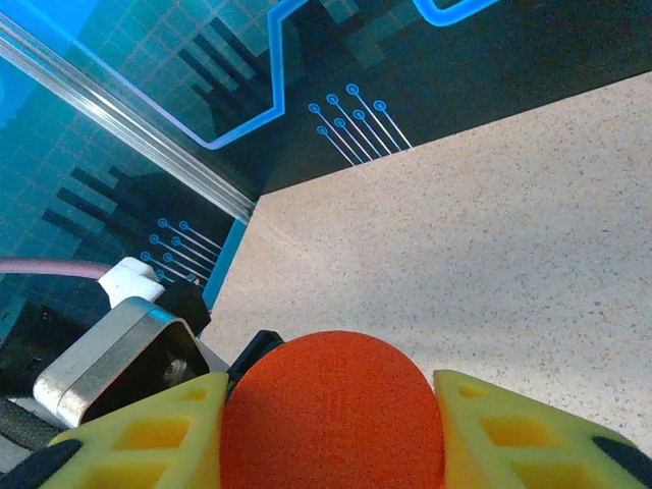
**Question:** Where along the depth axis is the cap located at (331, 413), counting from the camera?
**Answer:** ~7.8 centimetres

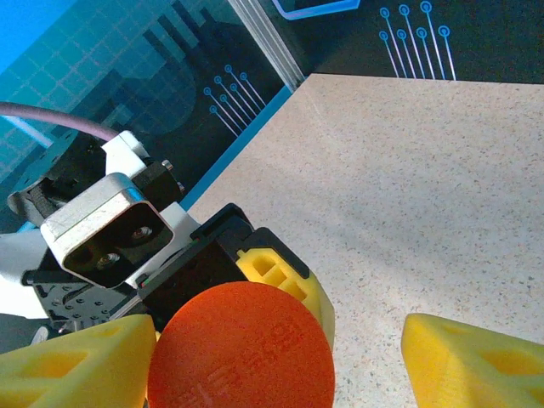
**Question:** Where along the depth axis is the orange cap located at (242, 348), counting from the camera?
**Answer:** ~8.7 centimetres

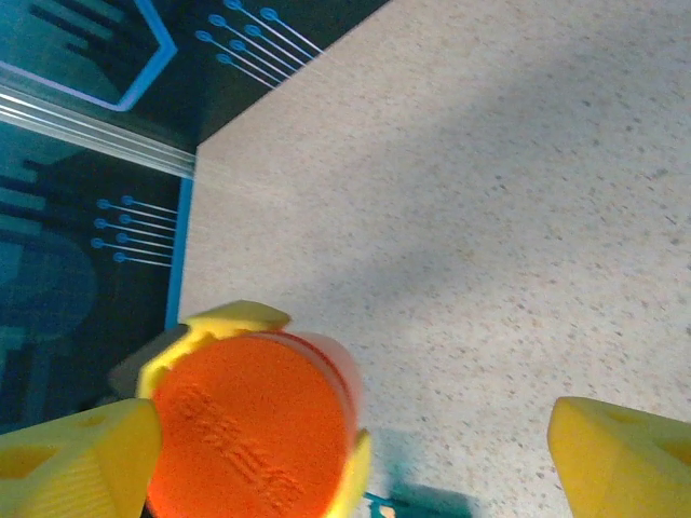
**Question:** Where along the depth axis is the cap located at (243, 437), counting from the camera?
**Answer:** ~9.5 centimetres

